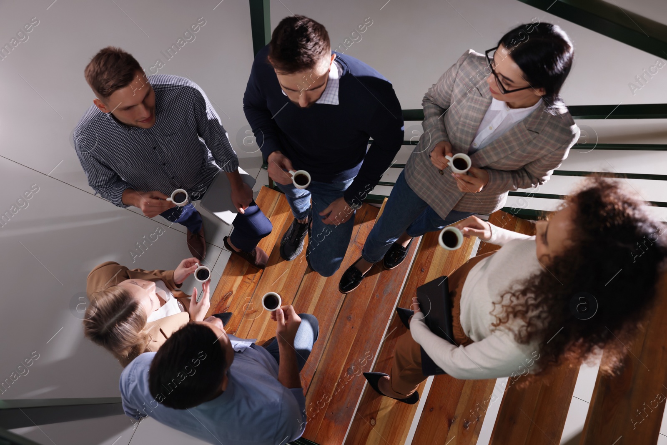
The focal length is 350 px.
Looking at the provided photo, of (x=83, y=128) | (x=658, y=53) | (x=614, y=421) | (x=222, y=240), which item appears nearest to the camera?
(x=658, y=53)

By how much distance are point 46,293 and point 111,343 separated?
3.22ft

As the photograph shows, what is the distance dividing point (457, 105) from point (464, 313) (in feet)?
2.91

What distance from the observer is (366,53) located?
356 cm

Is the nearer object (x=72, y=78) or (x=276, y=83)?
(x=276, y=83)

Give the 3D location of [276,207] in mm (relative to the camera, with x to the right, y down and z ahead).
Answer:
(-476, -125, 2939)

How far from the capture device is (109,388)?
2.31 metres

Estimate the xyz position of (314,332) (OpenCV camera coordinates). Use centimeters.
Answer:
(-12, 70, 226)

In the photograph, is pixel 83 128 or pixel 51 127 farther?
pixel 51 127

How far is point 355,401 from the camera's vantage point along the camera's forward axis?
229cm

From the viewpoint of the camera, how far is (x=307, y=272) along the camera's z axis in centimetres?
268

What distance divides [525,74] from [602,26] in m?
0.23

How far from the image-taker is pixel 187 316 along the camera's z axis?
6.55 feet

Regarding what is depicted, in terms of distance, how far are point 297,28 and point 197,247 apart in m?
1.97

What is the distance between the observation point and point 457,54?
132 inches

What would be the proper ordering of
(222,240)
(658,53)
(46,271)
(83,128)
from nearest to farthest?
1. (658,53)
2. (83,128)
3. (46,271)
4. (222,240)

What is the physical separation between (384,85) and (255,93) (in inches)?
25.6

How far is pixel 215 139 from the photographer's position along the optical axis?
196cm

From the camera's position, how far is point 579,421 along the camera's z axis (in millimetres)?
2215

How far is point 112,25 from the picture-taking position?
8.43ft

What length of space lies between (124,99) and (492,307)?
5.59 ft

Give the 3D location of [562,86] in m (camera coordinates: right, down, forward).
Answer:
(0.85, -0.50, 1.31)
